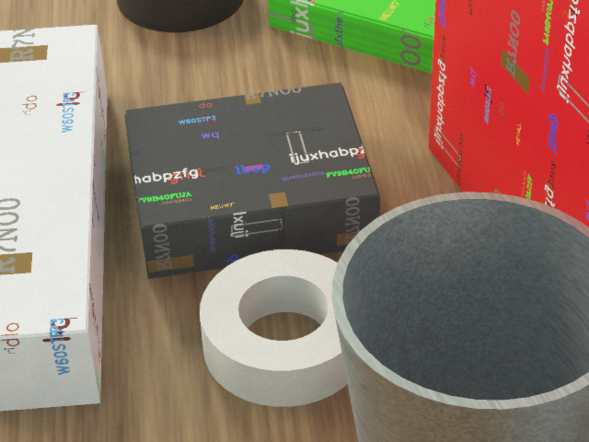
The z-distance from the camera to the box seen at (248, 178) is 56 cm.
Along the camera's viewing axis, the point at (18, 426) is 51 cm out.
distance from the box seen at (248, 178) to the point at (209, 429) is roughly 10 cm
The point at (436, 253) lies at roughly 44 cm from the camera.
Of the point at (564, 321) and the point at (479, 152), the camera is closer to the point at (564, 321).
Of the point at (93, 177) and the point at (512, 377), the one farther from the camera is the point at (93, 177).
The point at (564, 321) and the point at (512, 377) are 4 cm apart.
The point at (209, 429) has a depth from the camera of 50 cm.
